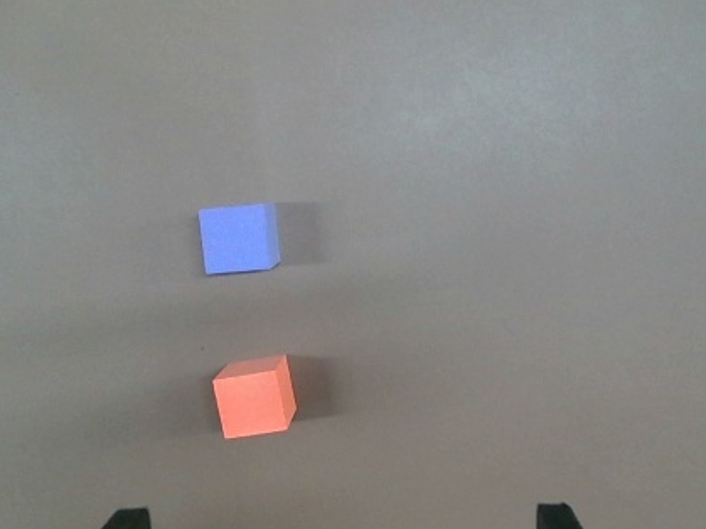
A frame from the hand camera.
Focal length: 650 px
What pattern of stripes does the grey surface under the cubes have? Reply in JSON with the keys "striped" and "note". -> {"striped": false, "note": "The surface is plain grey with no stripes, only soft shadows and a faint shine."}
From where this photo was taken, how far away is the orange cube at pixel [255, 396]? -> ~624 mm
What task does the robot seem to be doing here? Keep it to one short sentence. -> It seems to be getting ready to pick up or move one of the cubes.
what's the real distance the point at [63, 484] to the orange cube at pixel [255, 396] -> ~270 mm
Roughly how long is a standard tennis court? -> A standard tennis court is about 23.8 metres long.
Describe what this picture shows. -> A blue cube and an orange cube sit on a plain grey surface, with two dark gripper tips just visible at the bottom edge.
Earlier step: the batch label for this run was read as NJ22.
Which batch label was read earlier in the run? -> NJ22
